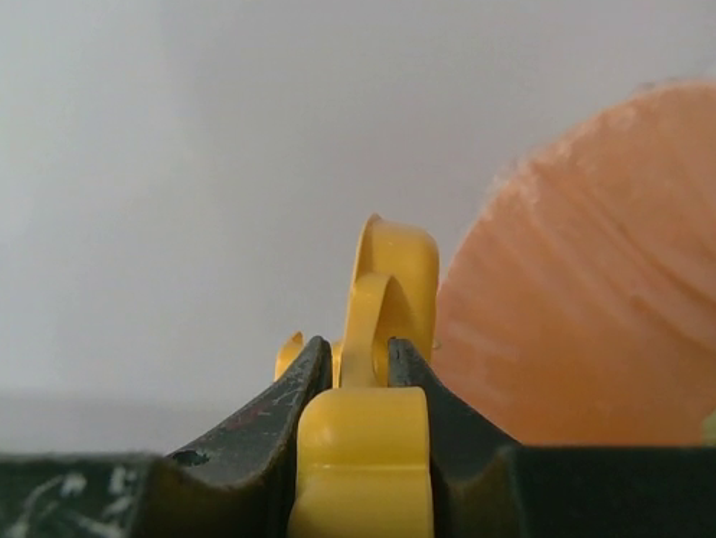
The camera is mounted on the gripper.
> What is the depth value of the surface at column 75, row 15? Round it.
About 21 in from the camera.
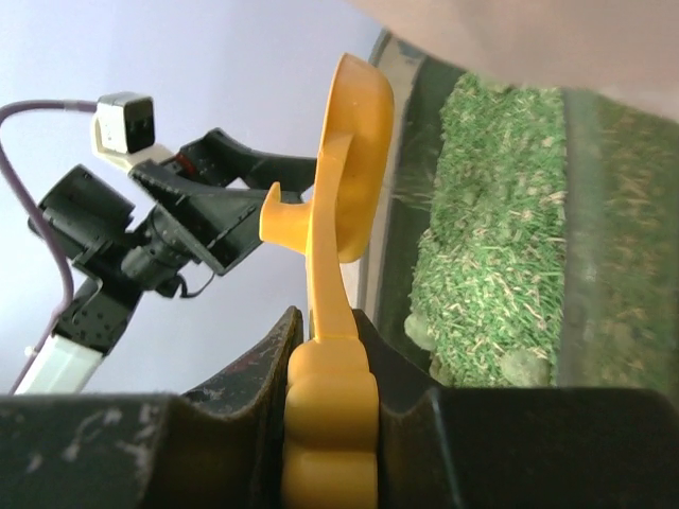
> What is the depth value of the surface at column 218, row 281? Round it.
About 31 in from the camera.
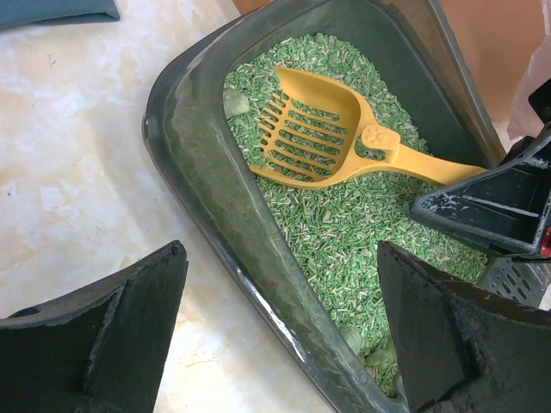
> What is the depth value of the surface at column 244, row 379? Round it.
About 11 in from the camera.
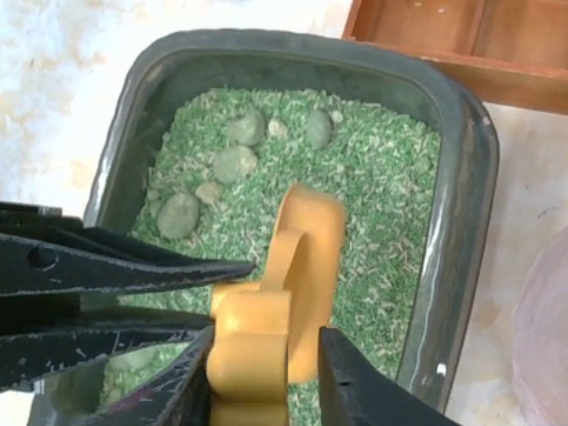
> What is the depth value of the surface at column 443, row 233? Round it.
About 11 in from the camera.
